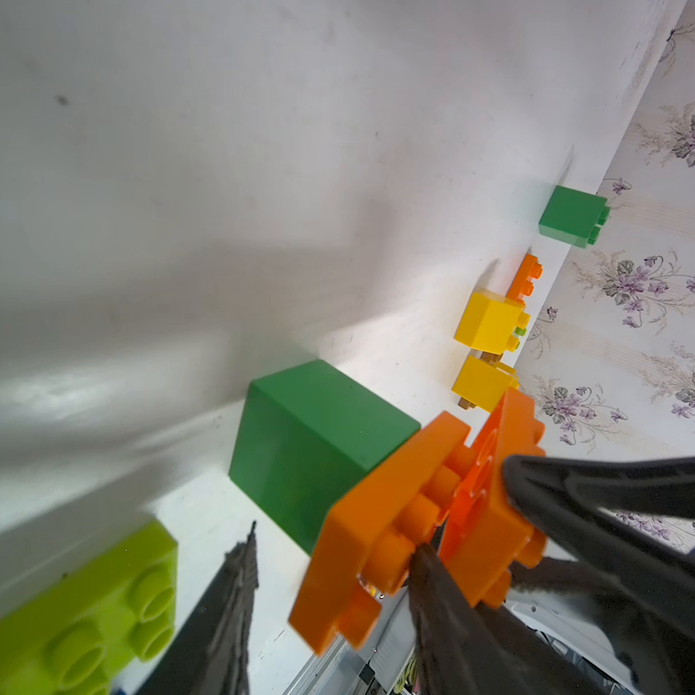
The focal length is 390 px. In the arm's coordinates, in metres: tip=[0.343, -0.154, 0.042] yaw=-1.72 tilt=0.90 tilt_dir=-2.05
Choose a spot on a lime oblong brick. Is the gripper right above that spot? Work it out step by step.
Lime oblong brick: at (69, 628)
Spot straight below the gripper: (291, 523)
Gap right in the image ≈ -0.045 m
Gap up in the image ≈ 0.011 m, after correcting for the viewing angle (in raw pixels, the point is below the landing spot)
Image right, in the arm's axes = (cos(yaw), sin(yaw)) = (cos(-1.72), sin(-1.72)) = (-0.149, -0.989)
Image up, in the arm's axes = (-sin(yaw), cos(yaw)) = (0.989, -0.149)
Move = gap right · image right + gap up · image up = -0.045 · (-0.149, -0.989) + 0.011 · (0.989, -0.149) = (0.018, 0.043) m
Target = tip + move = (0.343, -0.154) + (0.018, 0.043) = (0.361, -0.111) m
Length of the move = √(0.018² + 0.043²) = 0.047 m
Lined up (within 0.02 m)? 0.047 ≥ 0.02, so no
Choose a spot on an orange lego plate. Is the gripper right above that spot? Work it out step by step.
Orange lego plate: at (361, 528)
Spot straight below the gripper: (291, 523)
Gap right in the image ≈ 0.000 m
Gap up in the image ≈ 0.027 m
Image right, in the arm's axes = (cos(yaw), sin(yaw)) = (cos(-1.72), sin(-1.72)) = (-0.149, -0.989)
Image up, in the arm's axes = (-sin(yaw), cos(yaw)) = (0.989, -0.149)
Move = gap right · image right + gap up · image up = 0.000 · (-0.149, -0.989) + 0.027 · (0.989, -0.149) = (0.027, -0.004) m
Target = tip + move = (0.343, -0.154) + (0.027, -0.004) = (0.370, -0.158) m
Length of the move = √(0.027² + (-0.004)²) = 0.027 m
Lined up (within 0.02 m)? 0.027 ≥ 0.02, so no
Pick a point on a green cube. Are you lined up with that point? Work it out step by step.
Green cube: at (312, 443)
Spot straight below the gripper: (291, 523)
Gap right in the image ≈ 0.010 m
Gap up in the image ≈ 0.020 m
Image right, in the arm's axes = (cos(yaw), sin(yaw)) = (cos(-1.72), sin(-1.72)) = (-0.149, -0.989)
Image up, in the arm's axes = (-sin(yaw), cos(yaw)) = (0.989, -0.149)
Move = gap right · image right + gap up · image up = 0.010 · (-0.149, -0.989) + 0.020 · (0.989, -0.149) = (0.018, -0.013) m
Target = tip + move = (0.343, -0.154) + (0.018, -0.013) = (0.361, -0.167) m
Length of the move = √(0.018² + (-0.013)²) = 0.022 m
Lined up (within 0.02 m)? 0.022 ≥ 0.02, so no
